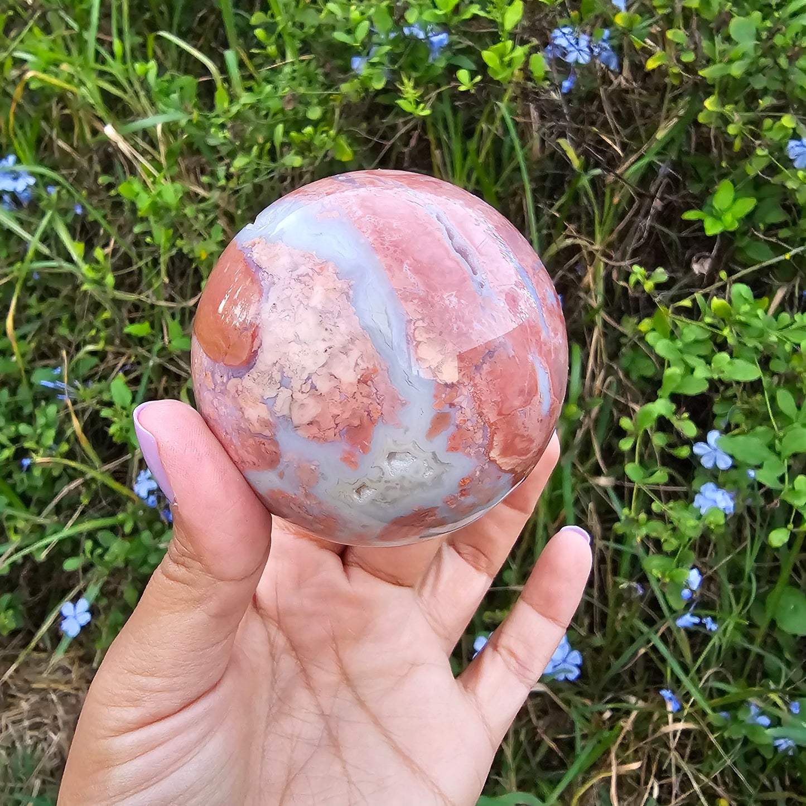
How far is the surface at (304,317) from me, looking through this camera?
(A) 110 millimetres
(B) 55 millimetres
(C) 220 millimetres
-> (C)
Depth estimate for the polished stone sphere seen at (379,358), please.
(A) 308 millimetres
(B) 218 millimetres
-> (B)
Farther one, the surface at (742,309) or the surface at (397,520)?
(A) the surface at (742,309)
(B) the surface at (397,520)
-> (A)
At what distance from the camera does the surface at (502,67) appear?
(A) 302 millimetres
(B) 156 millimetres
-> (A)
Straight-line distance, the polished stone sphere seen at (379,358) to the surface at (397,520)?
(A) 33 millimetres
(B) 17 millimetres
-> (A)
